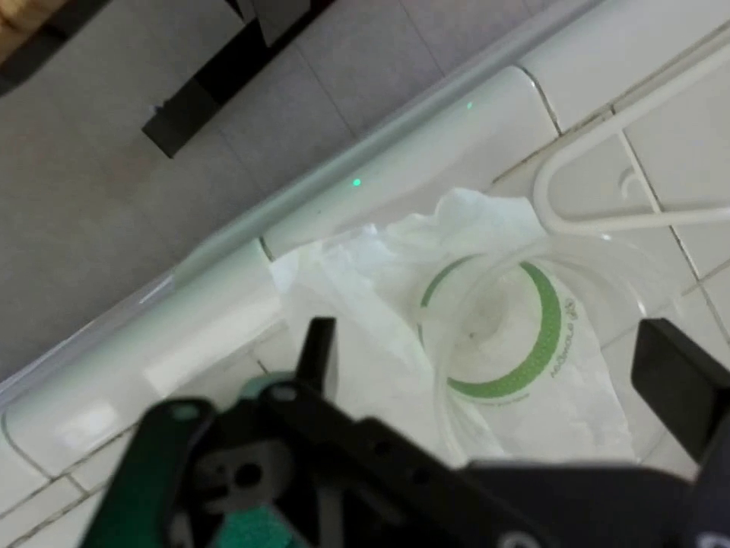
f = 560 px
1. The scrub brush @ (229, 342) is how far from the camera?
I don't see the scrub brush anywhere in the frame.
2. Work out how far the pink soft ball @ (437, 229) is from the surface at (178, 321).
I can't spot any pink soft ball.
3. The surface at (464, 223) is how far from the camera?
I'd say 27.9 cm.
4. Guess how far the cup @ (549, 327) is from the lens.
Depth: 29.4 cm.
